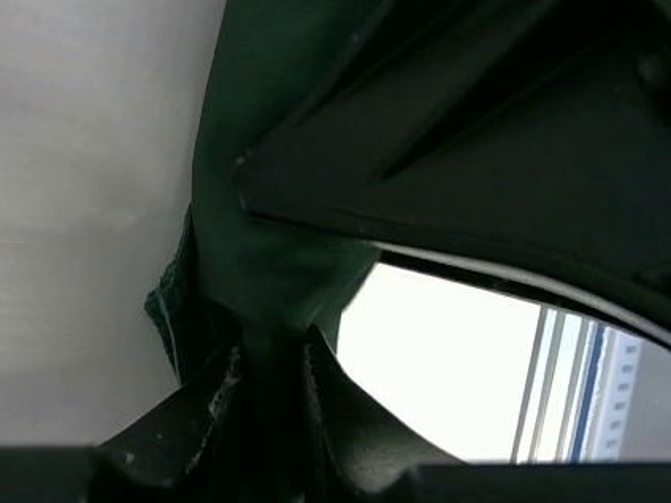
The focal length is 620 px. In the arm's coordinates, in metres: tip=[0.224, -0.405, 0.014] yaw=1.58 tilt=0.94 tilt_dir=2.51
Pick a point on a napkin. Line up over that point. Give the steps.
Napkin: pixel (259, 75)
Going straight down, the gripper lands at: (242, 328)
Offset right in the image ~ -0.004 m
Offset up in the image ~ 0.060 m
Image right, in the arm's axes = (cos(yaw), sin(yaw)) = (cos(1.58), sin(1.58)) = (-0.009, 1.000)
Image up, in the arm's axes = (-sin(yaw), cos(yaw)) = (-1.000, -0.009)
Move = offset right * image right + offset up * image up = -0.004 * (-0.009, 1.000) + 0.060 * (-1.000, -0.009) = (-0.060, -0.005) m
New position = tip + move = (0.224, -0.405) + (-0.060, -0.005) = (0.164, -0.410) m
Length of the move = sqrt((-0.060)**2 + (-0.005)**2) = 0.060 m
Lined up before moving (within 0.02 m)? 0.060 >= 0.02, so no
